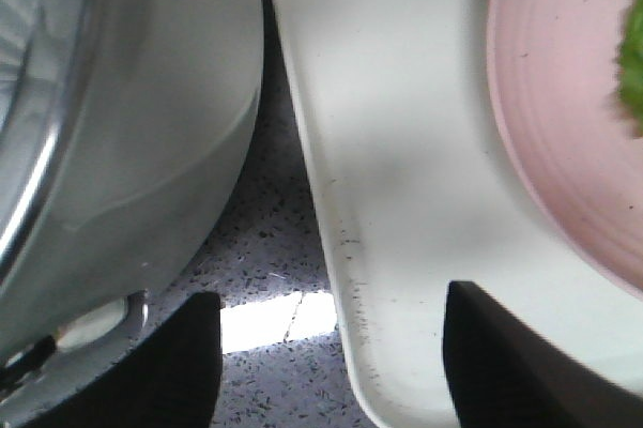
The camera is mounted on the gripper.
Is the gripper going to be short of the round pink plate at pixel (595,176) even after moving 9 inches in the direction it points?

nope

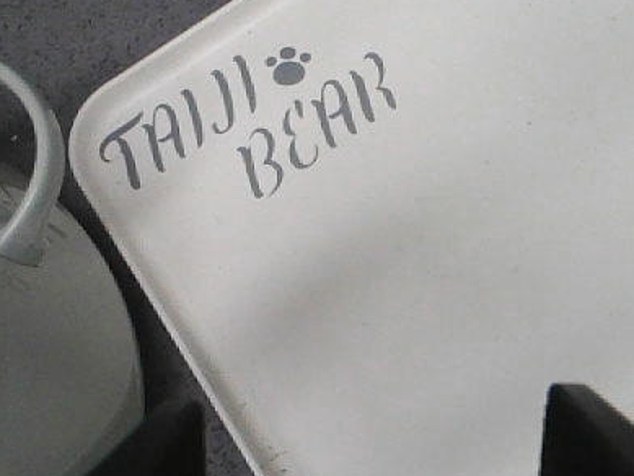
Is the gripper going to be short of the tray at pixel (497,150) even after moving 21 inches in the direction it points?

nope

